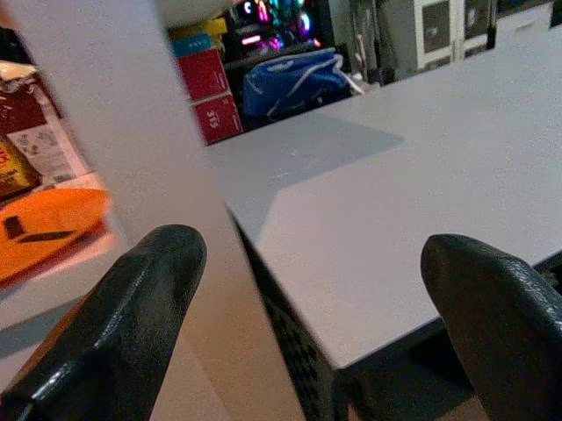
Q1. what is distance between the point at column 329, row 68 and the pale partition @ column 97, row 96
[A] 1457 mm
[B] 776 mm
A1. B

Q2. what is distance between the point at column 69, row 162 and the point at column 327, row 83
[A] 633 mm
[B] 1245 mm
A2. A

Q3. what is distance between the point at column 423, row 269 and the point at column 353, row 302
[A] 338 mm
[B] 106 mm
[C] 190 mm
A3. C

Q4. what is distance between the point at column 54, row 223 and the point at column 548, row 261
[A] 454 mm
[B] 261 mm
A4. A

